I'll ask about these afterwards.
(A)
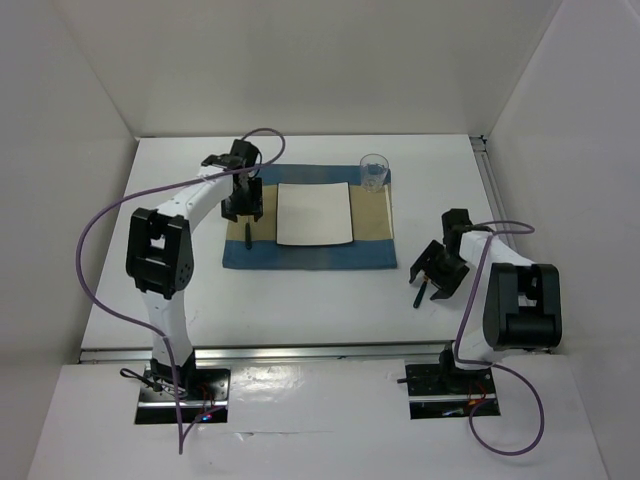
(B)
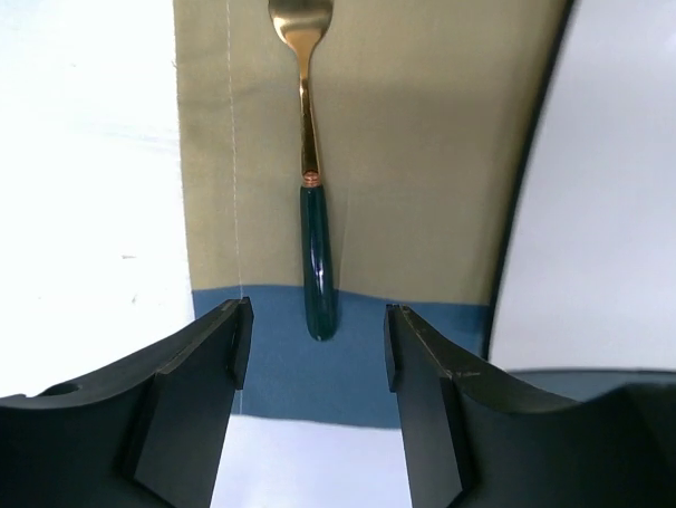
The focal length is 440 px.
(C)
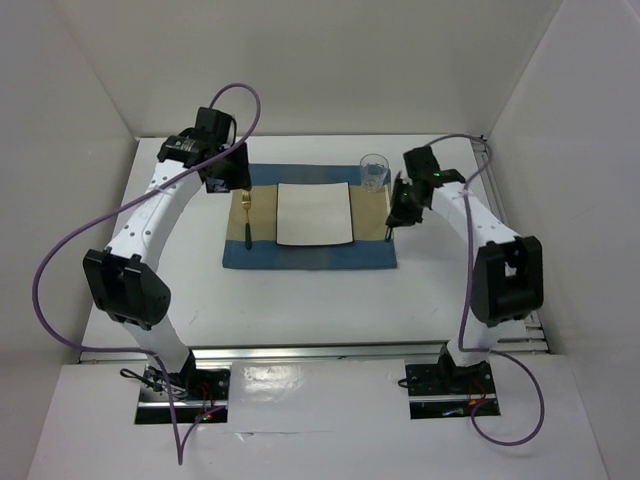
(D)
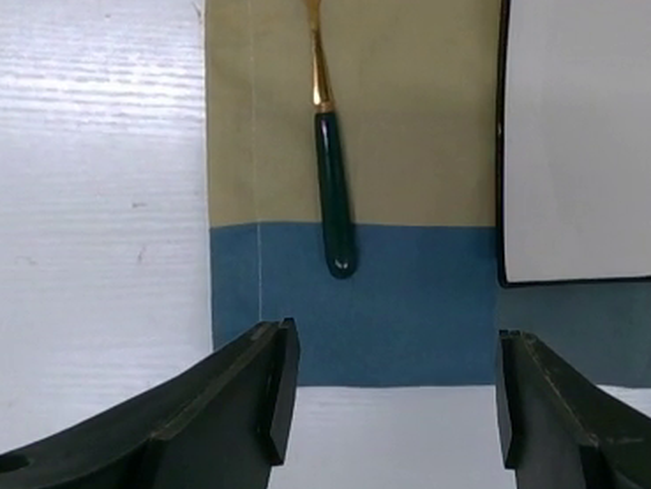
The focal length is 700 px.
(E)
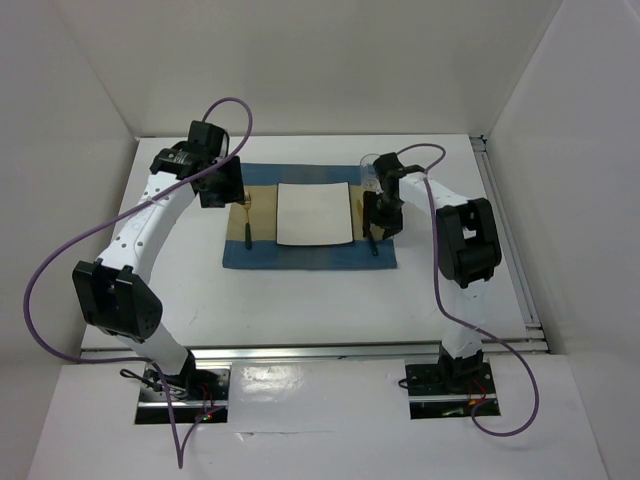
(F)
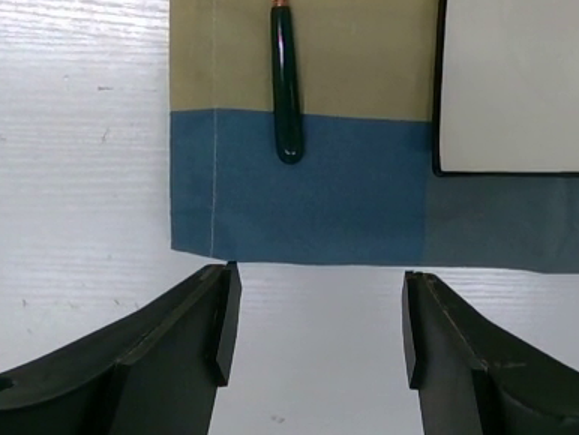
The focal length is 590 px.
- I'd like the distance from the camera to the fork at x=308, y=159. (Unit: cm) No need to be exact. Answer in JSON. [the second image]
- {"result_cm": 19}
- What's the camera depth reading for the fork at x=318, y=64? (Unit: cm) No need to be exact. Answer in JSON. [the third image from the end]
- {"result_cm": 33}
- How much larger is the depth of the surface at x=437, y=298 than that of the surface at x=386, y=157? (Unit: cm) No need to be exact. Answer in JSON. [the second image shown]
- {"result_cm": 3}
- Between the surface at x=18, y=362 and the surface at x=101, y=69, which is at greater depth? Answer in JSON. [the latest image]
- {"result": "surface at x=18, y=362"}
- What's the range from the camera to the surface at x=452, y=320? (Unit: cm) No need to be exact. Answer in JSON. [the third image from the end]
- {"result_cm": 36}
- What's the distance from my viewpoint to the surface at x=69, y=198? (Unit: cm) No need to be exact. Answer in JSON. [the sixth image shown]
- {"result_cm": 34}
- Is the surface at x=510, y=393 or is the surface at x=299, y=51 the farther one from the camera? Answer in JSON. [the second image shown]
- {"result": "surface at x=299, y=51"}
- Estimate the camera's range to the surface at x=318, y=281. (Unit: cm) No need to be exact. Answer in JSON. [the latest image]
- {"result_cm": 36}
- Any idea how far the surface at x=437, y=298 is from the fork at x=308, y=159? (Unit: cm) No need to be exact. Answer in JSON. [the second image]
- {"result_cm": 9}
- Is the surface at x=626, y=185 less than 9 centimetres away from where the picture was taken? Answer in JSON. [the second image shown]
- {"result": false}
